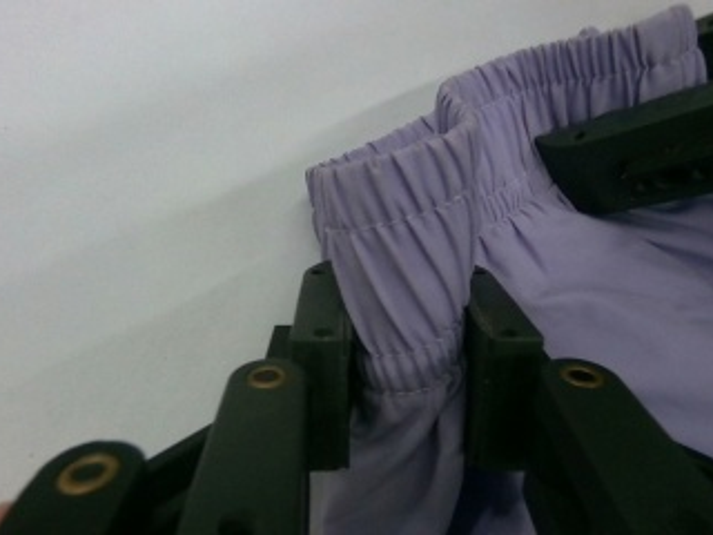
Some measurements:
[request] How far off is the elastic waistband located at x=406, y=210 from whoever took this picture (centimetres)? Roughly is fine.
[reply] It's about 8 centimetres away.
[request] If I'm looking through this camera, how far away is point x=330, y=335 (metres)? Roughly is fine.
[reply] Maybe 0.08 metres.
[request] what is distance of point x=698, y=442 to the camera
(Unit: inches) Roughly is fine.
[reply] Somewhere near 4 inches.
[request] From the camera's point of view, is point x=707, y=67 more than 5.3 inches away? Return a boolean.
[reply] false
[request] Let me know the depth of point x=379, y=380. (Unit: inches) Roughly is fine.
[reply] Close to 3 inches.
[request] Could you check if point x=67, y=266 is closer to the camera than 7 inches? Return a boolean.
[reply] true
